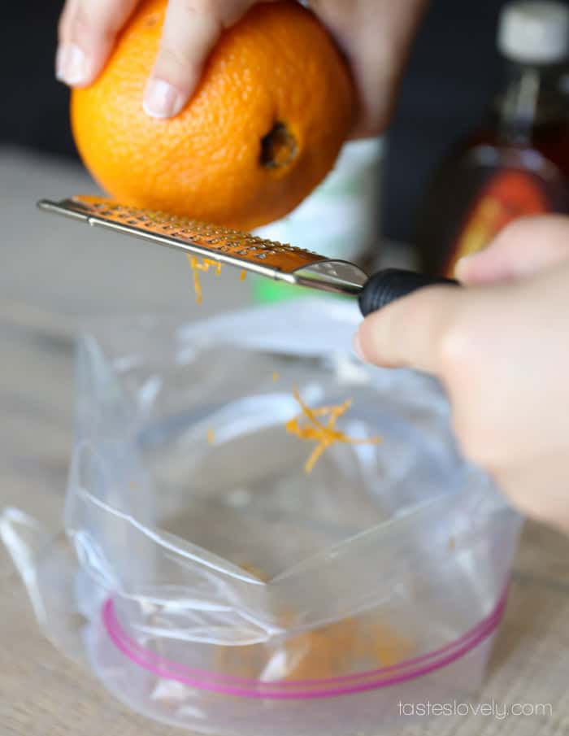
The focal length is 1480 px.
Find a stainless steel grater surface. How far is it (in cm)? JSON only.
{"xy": [216, 245], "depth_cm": 43.5}
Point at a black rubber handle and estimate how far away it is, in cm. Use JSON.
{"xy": [393, 287], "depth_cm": 41.2}
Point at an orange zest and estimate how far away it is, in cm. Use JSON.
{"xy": [322, 428], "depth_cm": 51.7}
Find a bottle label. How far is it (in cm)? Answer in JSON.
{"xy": [498, 211], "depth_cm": 68.2}
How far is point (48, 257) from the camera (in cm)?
79.1
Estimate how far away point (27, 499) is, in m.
0.561
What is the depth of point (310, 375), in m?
0.638
